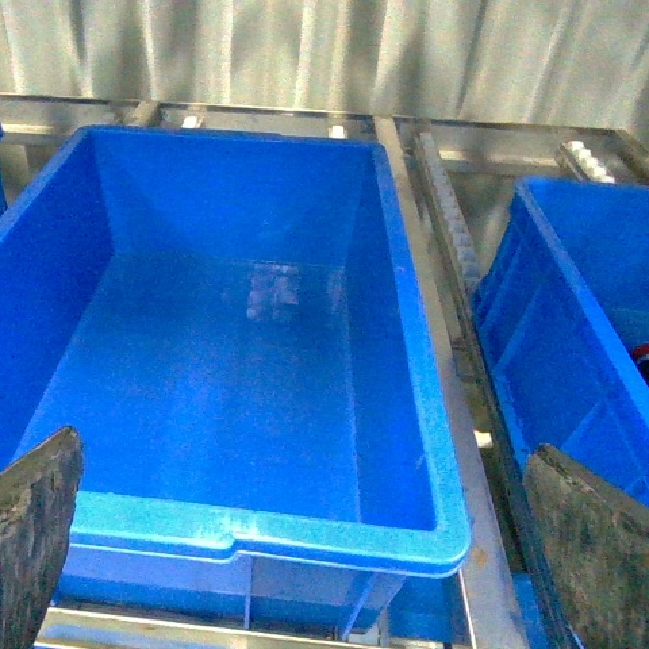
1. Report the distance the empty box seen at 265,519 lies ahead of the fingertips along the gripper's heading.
9.9 centimetres.
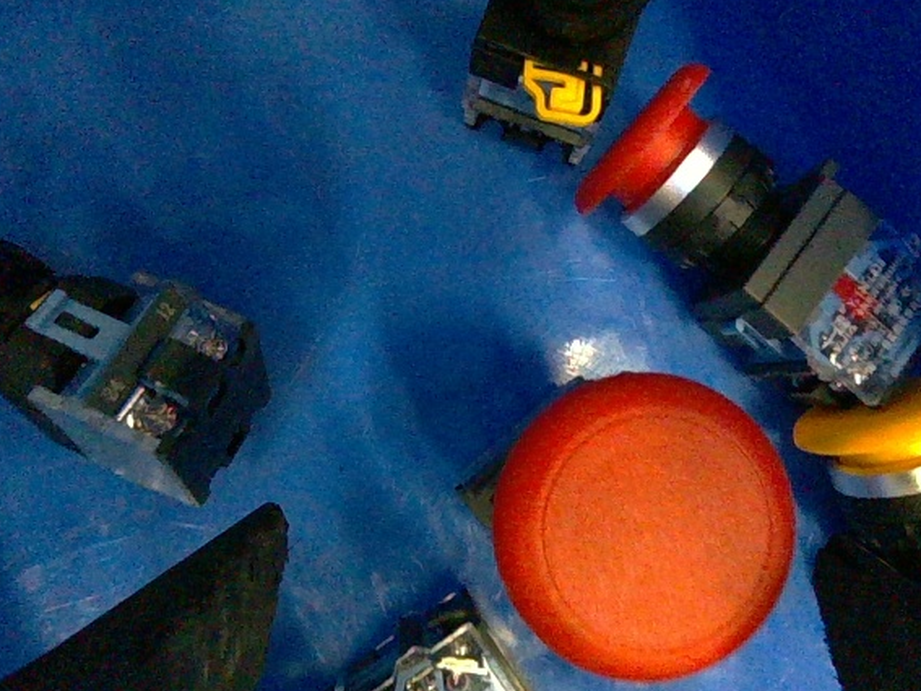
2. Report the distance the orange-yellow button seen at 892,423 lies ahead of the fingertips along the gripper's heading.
3.0 centimetres.
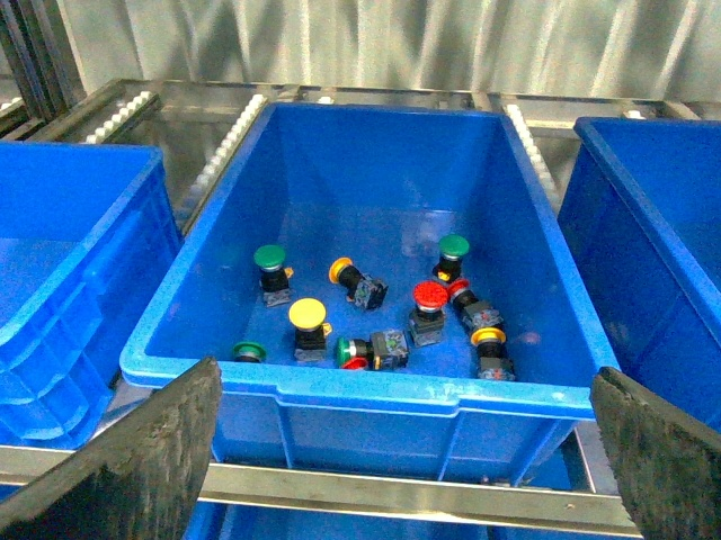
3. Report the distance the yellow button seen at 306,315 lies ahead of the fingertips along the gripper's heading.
32.0 centimetres.
